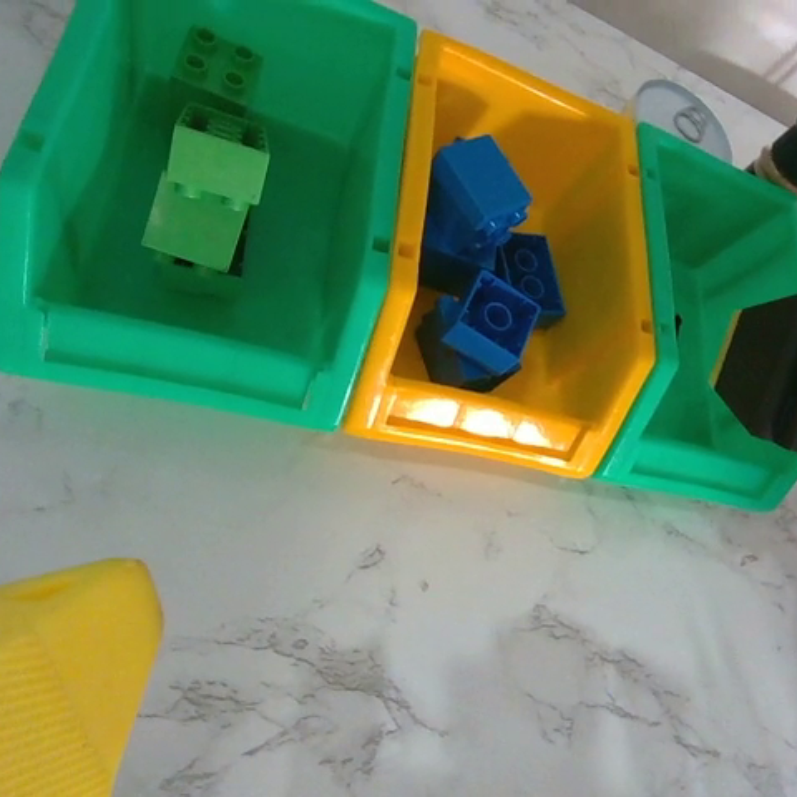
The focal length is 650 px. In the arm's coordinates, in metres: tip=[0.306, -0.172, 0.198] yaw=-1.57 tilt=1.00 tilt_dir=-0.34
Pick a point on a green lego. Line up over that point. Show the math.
Green lego: pixel (220, 153)
Going straight down, the gripper lands at: (257, 639)
Gap right in the picture: about -0.049 m
Gap up in the picture: about 0.153 m
Picture right, in the arm's axes = (cos(yaw), sin(yaw)) = (cos(-1.57), sin(-1.57)) = (0.001, -1.000)
Picture up, in the arm's axes = (-sin(yaw), cos(yaw)) = (1.000, 0.001)
Move = gap right * picture right + gap up * picture up = -0.049 * (0.001, -1.000) + 0.153 * (1.000, 0.001) = (0.153, 0.049) m
New position = tip + move = (0.306, -0.172) + (0.153, 0.049) = (0.459, -0.123) m
Length of the move = sqrt(0.153^2 + 0.049^2) = 0.161 m
Lined up before the move (within 0.02 m)? 0.161 >= 0.02, so no
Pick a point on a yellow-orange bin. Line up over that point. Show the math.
Yellow-orange bin: pixel (555, 419)
Going straight down, the gripper lands at: (257, 639)
Gap right in the picture: about 0.106 m
Gap up in the picture: about 0.094 m
Picture right, in the arm's axes = (cos(yaw), sin(yaw)) = (cos(-1.57), sin(-1.57)) = (0.001, -1.000)
Picture up, in the arm's axes = (-sin(yaw), cos(yaw)) = (1.000, 0.001)
Move = gap right * picture right + gap up * picture up = 0.106 * (0.001, -1.000) + 0.094 * (1.000, 0.001) = (0.094, -0.106) m
New position = tip + move = (0.306, -0.172) + (0.094, -0.106) = (0.400, -0.278) m
Length of the move = sqrt(0.094^2 + (-0.106)^2) = 0.142 m
Lined up before the move (within 0.02 m)? 0.142 >= 0.02, so no
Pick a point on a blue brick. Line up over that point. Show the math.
Blue brick: pixel (477, 198)
Going straight down, the gripper lands at: (257, 639)
Gap right in the picture: about 0.055 m
Gap up in the picture: about 0.181 m
Picture right, in the arm's axes = (cos(yaw), sin(yaw)) = (cos(-1.57), sin(-1.57)) = (0.001, -1.000)
Picture up, in the arm's axes = (-sin(yaw), cos(yaw)) = (1.000, 0.001)
Move = gap right * picture right + gap up * picture up = 0.055 * (0.001, -1.000) + 0.181 * (1.000, 0.001) = (0.181, -0.055) m
New position = tip + move = (0.306, -0.172) + (0.181, -0.055) = (0.487, -0.227) m
Length of the move = sqrt(0.181^2 + (-0.055)^2) = 0.189 m
Lined up before the move (within 0.02 m)? 0.189 >= 0.02, so no
